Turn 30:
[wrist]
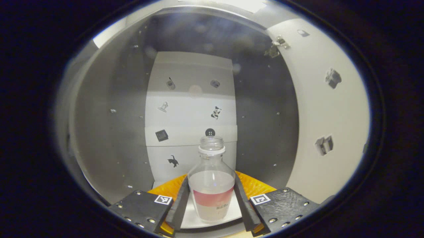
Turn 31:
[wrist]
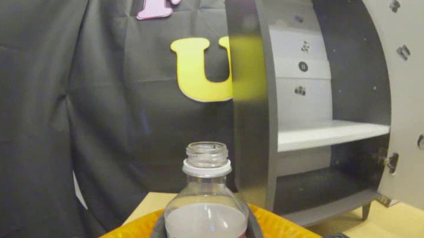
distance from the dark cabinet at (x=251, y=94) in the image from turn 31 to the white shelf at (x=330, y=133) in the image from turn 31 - 8.1 inches.
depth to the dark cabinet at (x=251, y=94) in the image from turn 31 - 15.0 inches.
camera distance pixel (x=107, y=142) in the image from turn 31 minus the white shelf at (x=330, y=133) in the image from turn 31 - 15.8 inches.
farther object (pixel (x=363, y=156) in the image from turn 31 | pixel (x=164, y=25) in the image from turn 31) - Pixel (x=164, y=25) in the image from turn 31.
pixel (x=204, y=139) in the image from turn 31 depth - 30.0 inches.
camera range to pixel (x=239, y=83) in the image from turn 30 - 16.7 inches.
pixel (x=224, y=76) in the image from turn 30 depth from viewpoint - 17.7 inches.
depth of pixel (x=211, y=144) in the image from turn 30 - 4.4 inches.
